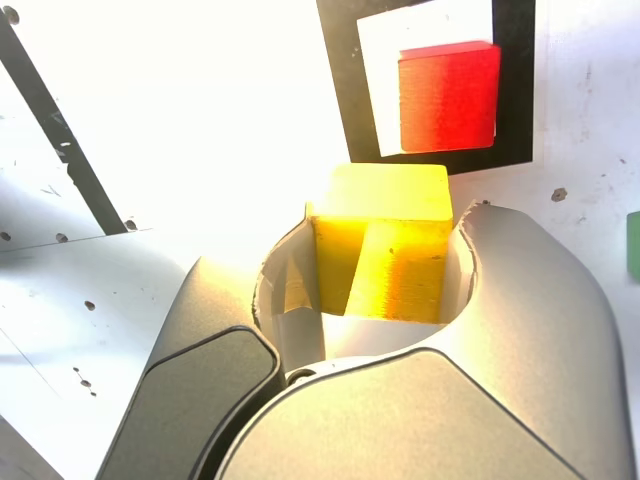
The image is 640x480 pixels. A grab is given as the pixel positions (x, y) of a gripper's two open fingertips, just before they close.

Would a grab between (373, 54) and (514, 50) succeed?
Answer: Yes

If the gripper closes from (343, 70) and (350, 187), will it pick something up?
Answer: No

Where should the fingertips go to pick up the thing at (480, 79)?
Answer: [[375, 97], [509, 84]]

